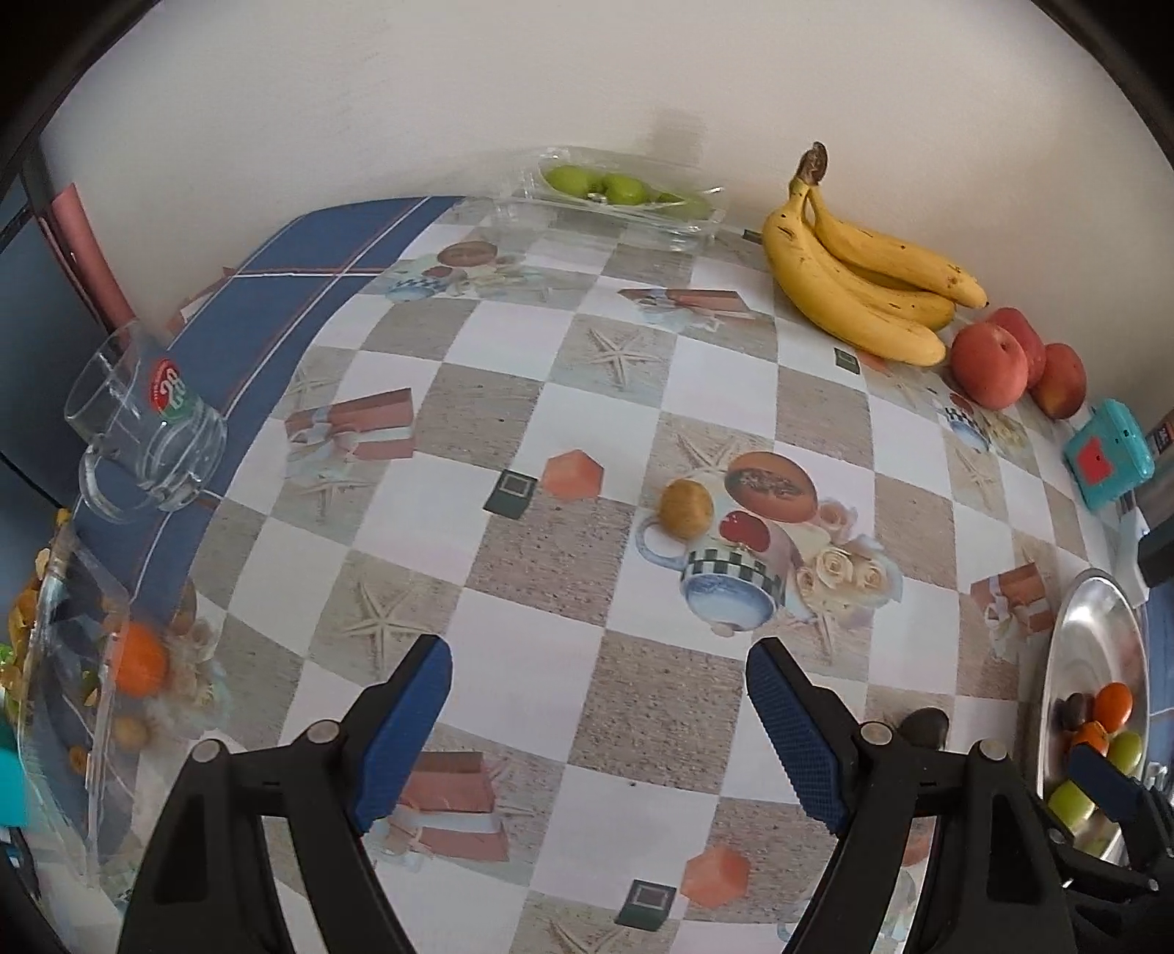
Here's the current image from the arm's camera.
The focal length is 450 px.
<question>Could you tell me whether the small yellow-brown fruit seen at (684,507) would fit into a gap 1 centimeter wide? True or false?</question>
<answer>false</answer>
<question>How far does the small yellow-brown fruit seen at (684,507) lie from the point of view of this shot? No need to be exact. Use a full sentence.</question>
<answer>Measured from the camera, the small yellow-brown fruit seen at (684,507) is 20 centimeters away.</answer>
